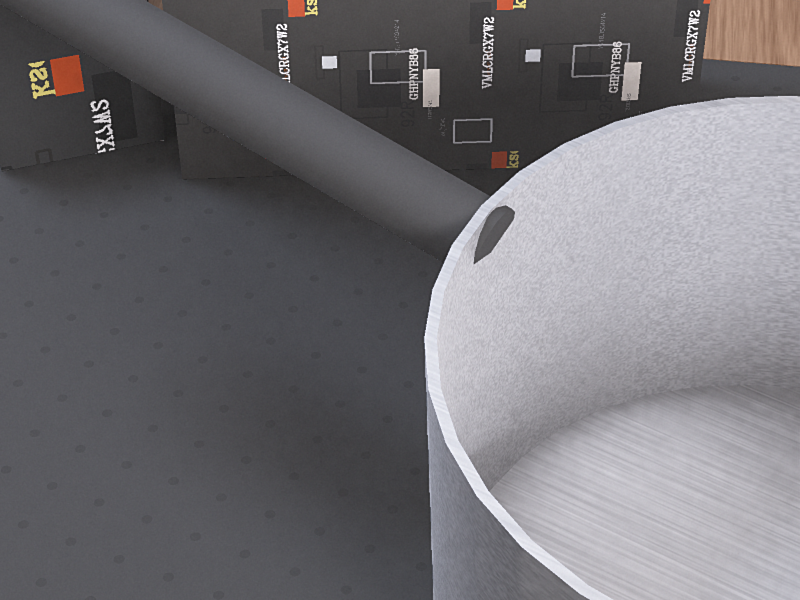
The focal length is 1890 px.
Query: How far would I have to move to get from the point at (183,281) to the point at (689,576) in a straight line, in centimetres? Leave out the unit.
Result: 20.5
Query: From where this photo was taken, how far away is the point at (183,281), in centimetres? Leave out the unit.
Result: 64.5
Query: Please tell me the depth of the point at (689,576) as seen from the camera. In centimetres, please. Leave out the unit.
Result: 54.7
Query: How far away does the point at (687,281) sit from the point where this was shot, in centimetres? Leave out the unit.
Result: 57.0
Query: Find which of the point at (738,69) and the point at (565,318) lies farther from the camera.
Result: point at (738,69)
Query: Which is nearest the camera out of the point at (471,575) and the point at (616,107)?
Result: point at (471,575)
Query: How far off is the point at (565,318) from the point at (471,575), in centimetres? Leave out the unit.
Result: 12.7
